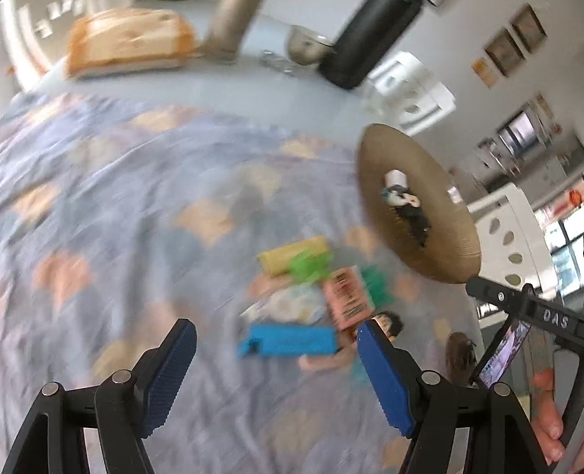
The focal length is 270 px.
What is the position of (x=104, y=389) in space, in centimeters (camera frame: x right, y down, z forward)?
(-5.5, 4.5, 5.6)

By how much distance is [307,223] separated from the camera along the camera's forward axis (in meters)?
0.30

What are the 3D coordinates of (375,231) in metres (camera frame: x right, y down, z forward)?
(0.113, -0.008, 0.353)

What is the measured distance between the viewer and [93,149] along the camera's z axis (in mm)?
210

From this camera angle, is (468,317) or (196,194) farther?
(468,317)

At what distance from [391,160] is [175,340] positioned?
1.414 ft

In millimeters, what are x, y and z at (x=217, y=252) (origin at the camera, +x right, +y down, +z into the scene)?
(-65, 13, 231)

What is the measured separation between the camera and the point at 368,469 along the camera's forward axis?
0.614 feet

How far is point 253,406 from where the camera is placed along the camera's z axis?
0.590 feet

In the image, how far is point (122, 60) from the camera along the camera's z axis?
26.2 cm

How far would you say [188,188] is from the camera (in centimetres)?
24.6

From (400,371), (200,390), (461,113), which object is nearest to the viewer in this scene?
(400,371)

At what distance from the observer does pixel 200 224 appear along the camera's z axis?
23.5cm

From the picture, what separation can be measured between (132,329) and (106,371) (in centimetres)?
4.0

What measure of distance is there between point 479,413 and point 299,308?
0.18 m

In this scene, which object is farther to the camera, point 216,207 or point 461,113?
point 461,113

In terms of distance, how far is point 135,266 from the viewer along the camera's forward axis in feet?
0.62

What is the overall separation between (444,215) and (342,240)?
0.24 m

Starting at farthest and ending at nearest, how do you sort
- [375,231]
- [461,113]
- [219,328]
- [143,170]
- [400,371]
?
[461,113] > [375,231] > [143,170] > [219,328] > [400,371]

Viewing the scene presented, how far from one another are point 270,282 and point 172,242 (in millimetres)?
95

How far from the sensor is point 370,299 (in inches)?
10.63

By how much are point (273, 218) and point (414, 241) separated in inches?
5.90

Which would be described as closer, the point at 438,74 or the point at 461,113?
the point at 438,74
